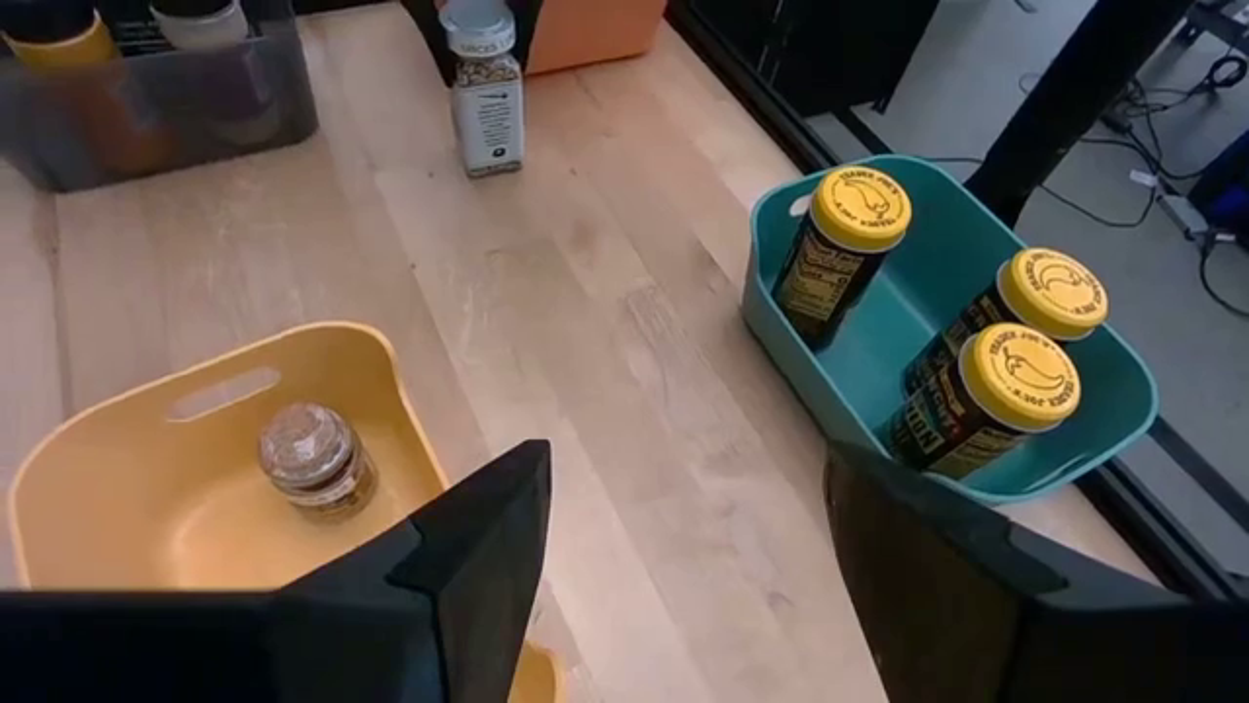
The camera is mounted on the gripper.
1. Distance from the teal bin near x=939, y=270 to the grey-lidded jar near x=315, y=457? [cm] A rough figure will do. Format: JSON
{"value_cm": 37}
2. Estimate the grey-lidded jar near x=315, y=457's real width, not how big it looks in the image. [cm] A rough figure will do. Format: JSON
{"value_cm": 4}
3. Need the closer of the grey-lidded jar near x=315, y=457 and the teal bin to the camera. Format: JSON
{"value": "grey-lidded jar"}
